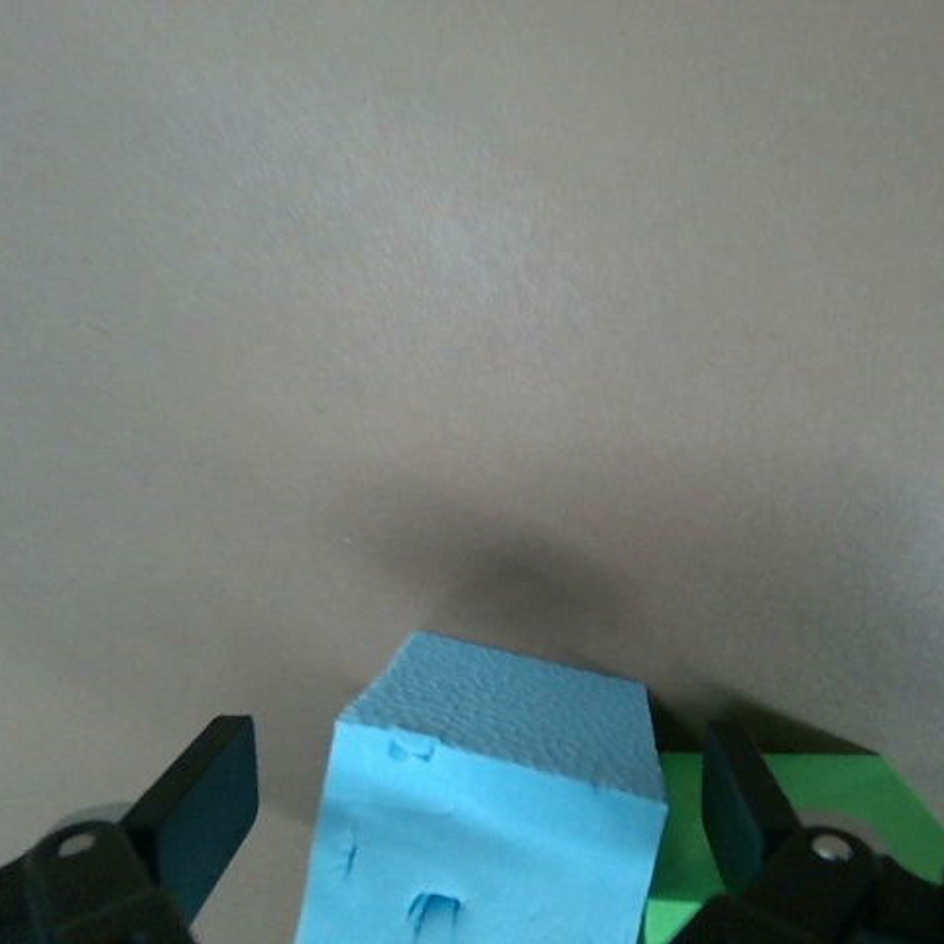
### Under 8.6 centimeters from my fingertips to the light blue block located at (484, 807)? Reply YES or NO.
YES

